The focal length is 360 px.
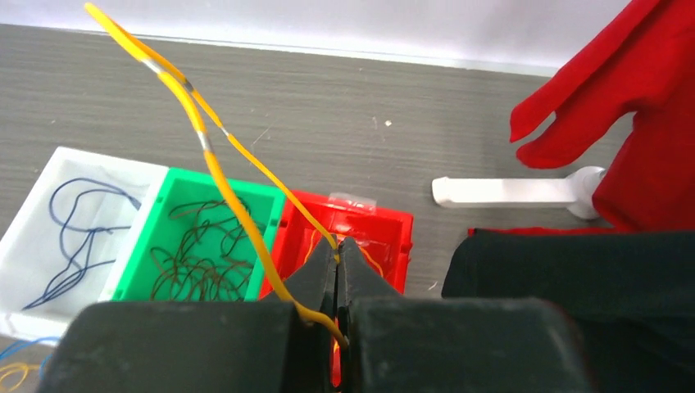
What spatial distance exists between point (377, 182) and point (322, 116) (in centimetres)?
11.7

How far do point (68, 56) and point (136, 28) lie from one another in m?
0.102

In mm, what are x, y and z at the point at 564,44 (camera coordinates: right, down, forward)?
(299, -212, 475)

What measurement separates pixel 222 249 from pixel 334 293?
12.76 inches

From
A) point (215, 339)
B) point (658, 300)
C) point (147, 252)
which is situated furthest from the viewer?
point (147, 252)

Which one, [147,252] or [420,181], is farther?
[420,181]

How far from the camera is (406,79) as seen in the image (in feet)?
1.593

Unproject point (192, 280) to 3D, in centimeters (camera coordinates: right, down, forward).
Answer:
(-16.0, 8.5, 37.4)

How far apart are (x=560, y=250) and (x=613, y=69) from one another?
0.157m

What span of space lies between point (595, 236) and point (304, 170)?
1.069 feet

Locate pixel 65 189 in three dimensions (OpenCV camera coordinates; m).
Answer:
(-0.279, -0.011, 0.353)

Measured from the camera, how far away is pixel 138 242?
315 mm

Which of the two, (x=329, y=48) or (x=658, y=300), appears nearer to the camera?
(x=658, y=300)

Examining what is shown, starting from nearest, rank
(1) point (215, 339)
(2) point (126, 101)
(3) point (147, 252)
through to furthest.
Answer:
1. (1) point (215, 339)
2. (3) point (147, 252)
3. (2) point (126, 101)

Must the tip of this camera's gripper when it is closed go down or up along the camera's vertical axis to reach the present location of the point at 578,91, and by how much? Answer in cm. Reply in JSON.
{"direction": "up", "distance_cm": 10.0}

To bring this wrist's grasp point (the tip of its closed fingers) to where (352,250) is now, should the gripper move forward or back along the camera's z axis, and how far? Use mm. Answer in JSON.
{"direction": "back", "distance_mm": 26}

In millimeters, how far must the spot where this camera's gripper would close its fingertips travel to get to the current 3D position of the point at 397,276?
172

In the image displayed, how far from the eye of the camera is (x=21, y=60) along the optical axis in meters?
0.496

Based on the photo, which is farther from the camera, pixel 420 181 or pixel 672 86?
pixel 420 181

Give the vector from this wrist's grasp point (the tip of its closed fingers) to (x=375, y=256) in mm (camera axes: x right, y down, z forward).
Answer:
(38, 43, 238)

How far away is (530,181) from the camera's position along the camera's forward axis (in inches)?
15.92

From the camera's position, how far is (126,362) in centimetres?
3.1

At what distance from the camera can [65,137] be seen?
1.472ft

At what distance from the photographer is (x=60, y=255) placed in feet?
1.201

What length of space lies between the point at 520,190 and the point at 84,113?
0.556 metres

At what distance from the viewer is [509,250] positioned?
0.591 feet

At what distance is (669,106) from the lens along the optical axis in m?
0.234
